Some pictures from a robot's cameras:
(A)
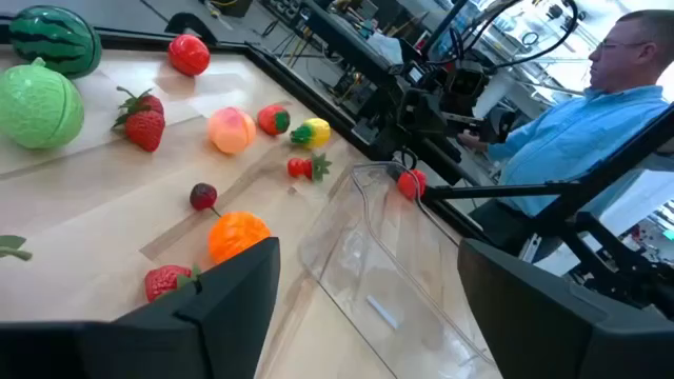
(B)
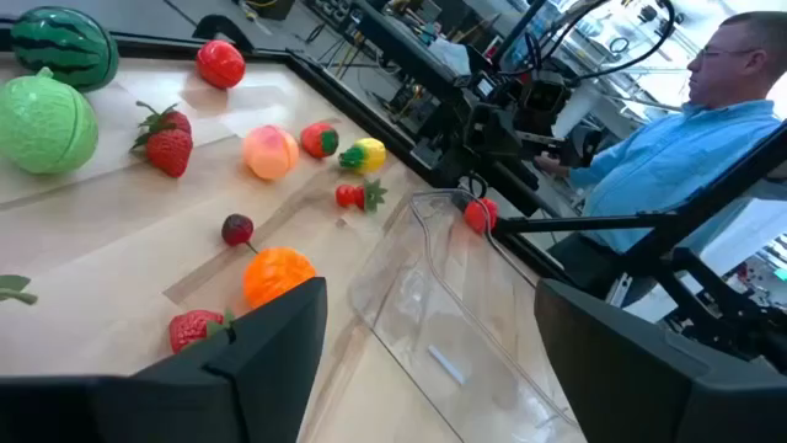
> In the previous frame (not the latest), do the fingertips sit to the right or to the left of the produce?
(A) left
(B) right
B
